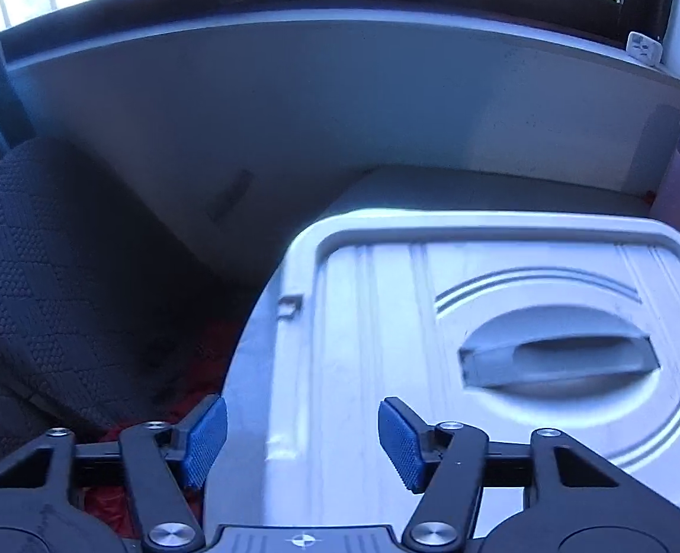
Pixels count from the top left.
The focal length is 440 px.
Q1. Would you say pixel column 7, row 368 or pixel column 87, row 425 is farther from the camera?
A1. pixel column 87, row 425

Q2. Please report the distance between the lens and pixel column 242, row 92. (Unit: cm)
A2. 64.7 centimeters

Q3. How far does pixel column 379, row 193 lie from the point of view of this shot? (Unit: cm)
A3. 66.6 centimeters

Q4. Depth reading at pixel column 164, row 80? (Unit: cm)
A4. 63.3 centimeters

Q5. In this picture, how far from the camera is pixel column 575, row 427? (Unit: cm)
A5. 20.6 centimeters

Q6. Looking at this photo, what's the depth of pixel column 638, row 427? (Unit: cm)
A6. 20.1 centimeters

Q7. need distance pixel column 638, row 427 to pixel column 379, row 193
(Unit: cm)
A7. 52.2 centimeters

